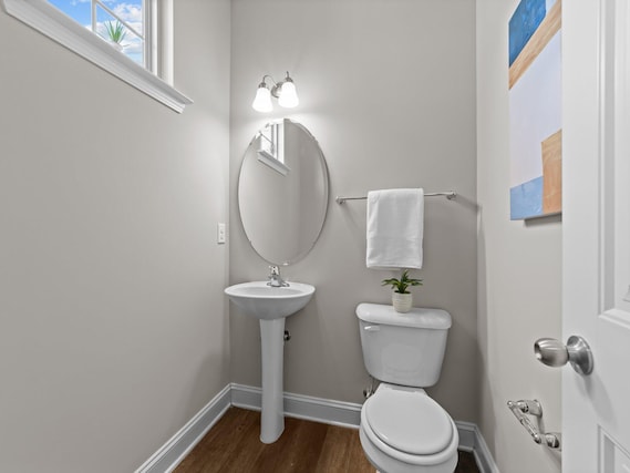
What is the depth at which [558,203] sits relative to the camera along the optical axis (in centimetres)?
78

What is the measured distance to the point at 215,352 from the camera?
5.77ft

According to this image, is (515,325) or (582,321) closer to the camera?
(582,321)

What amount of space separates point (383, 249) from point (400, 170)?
445 millimetres

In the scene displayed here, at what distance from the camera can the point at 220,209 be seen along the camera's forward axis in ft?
5.98

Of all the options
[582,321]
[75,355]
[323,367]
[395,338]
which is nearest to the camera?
[582,321]

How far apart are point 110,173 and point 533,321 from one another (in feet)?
5.03

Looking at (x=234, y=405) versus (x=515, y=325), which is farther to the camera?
(x=234, y=405)

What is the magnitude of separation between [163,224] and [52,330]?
0.58 m

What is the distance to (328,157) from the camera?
174 cm

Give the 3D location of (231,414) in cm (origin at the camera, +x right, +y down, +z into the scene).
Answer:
(-50, 107, 179)

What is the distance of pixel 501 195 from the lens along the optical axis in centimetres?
121

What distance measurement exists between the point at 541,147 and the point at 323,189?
1.05 m

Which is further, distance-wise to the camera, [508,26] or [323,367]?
[323,367]

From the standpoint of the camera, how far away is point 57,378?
0.93 metres

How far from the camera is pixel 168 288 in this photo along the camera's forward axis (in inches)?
55.3

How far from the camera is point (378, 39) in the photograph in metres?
1.65

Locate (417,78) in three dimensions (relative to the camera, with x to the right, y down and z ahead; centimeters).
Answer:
(54, -84, 160)

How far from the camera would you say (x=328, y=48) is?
1727 millimetres

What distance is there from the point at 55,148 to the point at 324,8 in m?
1.57

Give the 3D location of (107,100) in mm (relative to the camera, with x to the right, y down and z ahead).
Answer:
(-767, -504, 1094)

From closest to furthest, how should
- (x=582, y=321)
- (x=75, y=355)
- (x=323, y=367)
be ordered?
(x=582, y=321), (x=75, y=355), (x=323, y=367)

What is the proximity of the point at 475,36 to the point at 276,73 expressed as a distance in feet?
3.56
